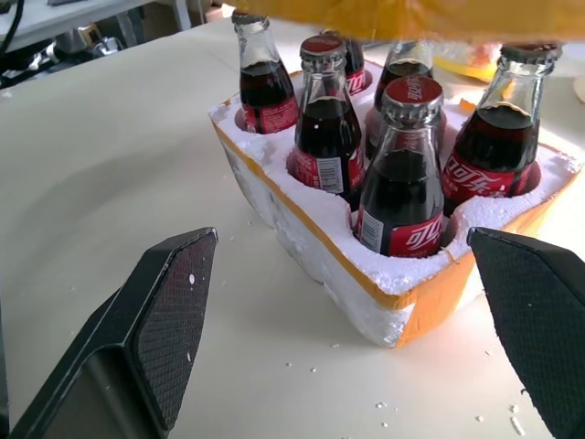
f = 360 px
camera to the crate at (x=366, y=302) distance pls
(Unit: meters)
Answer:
0.216 meters
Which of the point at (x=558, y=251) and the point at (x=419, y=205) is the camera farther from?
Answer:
the point at (x=419, y=205)
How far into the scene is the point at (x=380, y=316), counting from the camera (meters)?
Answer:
0.216 meters
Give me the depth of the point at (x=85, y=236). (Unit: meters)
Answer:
0.388 meters
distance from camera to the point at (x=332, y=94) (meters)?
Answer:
0.226 meters
